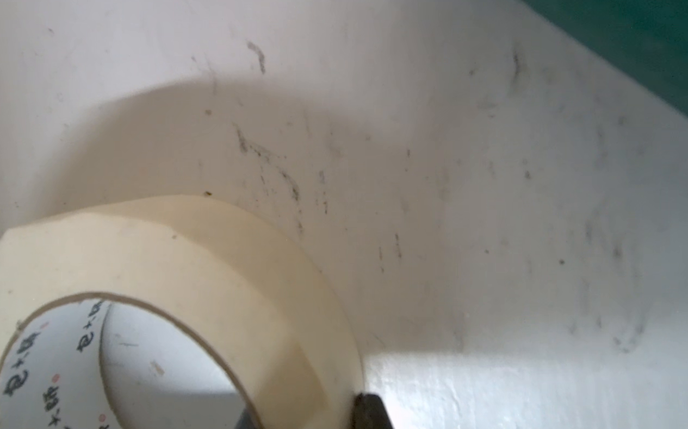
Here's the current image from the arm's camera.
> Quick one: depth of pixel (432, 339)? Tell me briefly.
Around 10.9 centimeters.
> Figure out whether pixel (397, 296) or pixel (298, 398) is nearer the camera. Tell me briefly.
Going with pixel (298, 398).
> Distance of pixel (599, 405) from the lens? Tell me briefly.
Depth: 10.7 centimeters.
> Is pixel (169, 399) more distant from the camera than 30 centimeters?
No
